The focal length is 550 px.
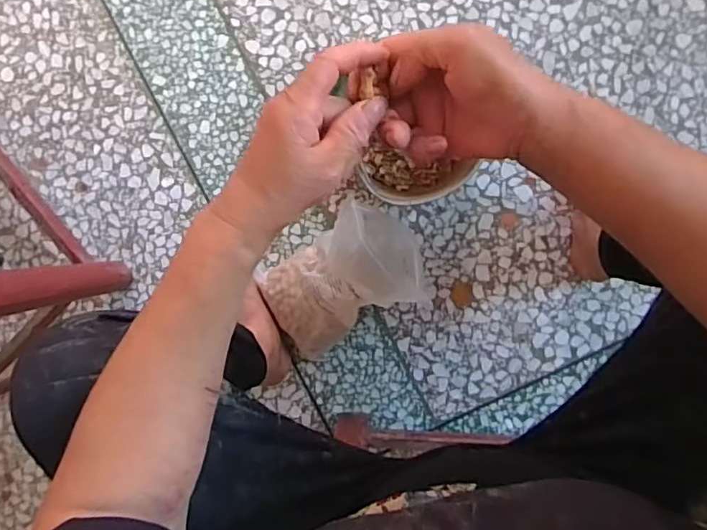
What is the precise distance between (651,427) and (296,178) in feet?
1.03

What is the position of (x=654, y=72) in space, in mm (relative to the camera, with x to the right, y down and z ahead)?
(396, -254, 736)

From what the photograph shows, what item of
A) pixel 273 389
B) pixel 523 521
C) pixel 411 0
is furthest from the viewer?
pixel 273 389

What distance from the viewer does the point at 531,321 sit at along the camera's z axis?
0.79 meters

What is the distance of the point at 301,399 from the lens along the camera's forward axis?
32.63 inches

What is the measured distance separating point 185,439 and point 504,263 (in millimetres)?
551

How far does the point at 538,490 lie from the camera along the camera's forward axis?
326 millimetres

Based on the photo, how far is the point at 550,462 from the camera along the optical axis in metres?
0.46

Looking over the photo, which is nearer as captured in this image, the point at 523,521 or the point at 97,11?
the point at 523,521

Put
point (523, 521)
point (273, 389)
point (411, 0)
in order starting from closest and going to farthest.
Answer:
point (523, 521), point (411, 0), point (273, 389)

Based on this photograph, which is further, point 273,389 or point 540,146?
point 273,389

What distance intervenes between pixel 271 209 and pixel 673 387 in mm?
306

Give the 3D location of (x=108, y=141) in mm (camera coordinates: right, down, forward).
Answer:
(-369, -185, 813)

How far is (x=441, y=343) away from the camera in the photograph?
80.0cm

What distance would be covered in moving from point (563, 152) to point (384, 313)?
51.4 cm

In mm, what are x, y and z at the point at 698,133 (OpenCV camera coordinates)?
(454, -175, 739)

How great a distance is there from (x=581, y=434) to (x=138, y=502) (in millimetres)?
333

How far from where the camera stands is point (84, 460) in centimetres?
32.9

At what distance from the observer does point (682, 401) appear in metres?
0.39

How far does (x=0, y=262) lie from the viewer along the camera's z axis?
0.85m

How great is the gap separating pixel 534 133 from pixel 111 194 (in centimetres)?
68.7

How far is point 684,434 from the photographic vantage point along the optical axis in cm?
39.3

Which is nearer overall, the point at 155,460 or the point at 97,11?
the point at 155,460
